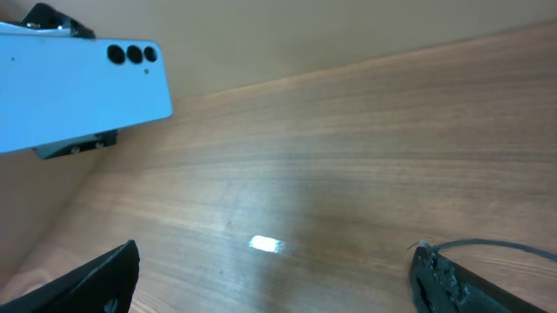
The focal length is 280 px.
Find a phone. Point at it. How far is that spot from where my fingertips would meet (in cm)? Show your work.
Where the fingertips would meet: at (275, 259), depth: about 9.5 cm
Phone: at (83, 86), depth: about 20.5 cm
Forward = object depth - fingertip depth = 20.5 - 9.5 = 11.0 cm
Right of the fingertips: about -14.0 cm
Down from the fingertips: about -8.6 cm
Distance = sqrt(forward^2 + right^2 + down^2) = sqrt(11.0^2 + (-14.0)^2 + (-8.6)^2) = 19.8 cm
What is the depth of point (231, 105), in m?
0.71
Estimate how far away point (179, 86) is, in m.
0.83
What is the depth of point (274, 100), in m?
0.62
